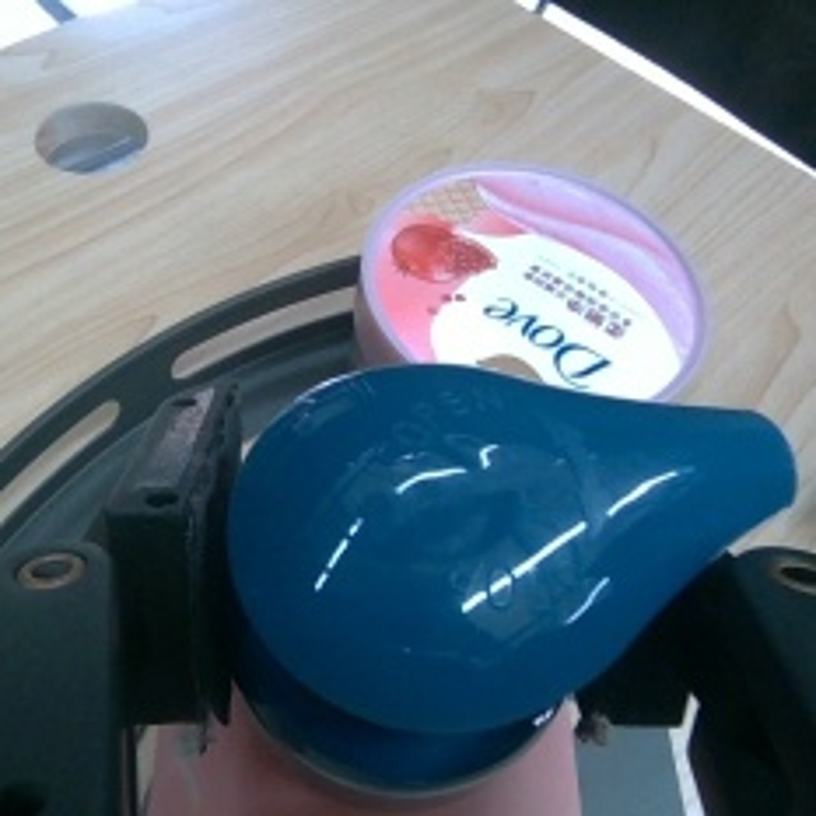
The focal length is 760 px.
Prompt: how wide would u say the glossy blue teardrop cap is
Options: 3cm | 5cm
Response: 5cm

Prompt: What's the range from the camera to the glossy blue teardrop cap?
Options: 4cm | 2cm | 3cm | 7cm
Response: 7cm

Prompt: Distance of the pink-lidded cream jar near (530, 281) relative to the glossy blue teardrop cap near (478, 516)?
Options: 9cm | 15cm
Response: 15cm

